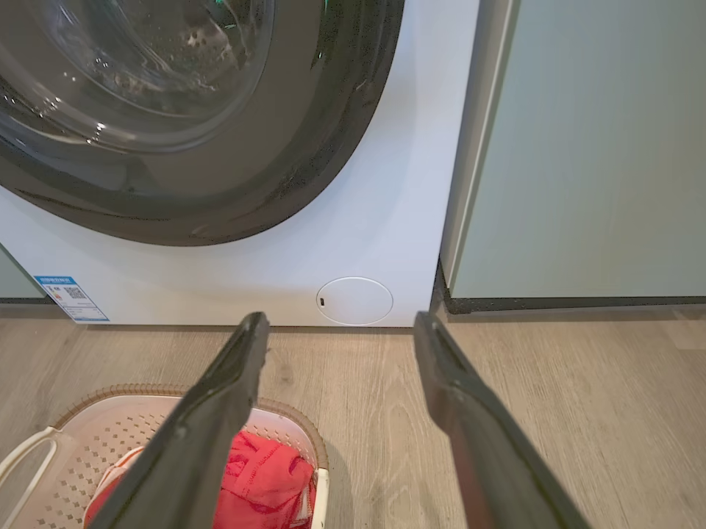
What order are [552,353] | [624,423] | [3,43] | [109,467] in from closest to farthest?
[3,43] < [109,467] < [624,423] < [552,353]

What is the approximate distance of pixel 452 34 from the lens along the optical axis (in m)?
0.292

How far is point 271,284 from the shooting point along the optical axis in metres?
0.505

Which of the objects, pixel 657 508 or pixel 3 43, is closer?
pixel 3 43

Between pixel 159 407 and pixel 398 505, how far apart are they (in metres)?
0.300

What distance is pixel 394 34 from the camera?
10.19 inches

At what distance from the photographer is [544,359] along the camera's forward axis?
22.24 inches

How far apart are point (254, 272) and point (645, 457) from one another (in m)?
0.555

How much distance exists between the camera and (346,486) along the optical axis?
444 mm

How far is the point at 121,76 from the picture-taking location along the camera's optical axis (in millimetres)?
336

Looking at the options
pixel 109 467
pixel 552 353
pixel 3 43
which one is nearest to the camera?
pixel 3 43

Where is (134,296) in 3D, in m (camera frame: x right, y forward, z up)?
(-0.335, 0.537, -0.049)

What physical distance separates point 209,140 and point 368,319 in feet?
1.117

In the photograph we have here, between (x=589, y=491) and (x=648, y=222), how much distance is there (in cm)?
33.2

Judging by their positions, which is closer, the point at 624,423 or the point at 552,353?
the point at 624,423

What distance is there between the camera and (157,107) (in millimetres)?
350

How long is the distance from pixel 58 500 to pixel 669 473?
0.690 m

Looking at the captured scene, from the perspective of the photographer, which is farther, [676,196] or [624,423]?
[624,423]

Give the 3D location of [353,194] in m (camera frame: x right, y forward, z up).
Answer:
(0.000, 0.396, 0.077)

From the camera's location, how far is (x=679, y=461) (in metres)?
0.453

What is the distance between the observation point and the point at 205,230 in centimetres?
38.7

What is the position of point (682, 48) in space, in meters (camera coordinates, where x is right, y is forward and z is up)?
(0.287, 0.310, 0.188)

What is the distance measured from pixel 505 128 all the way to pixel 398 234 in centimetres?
15.7
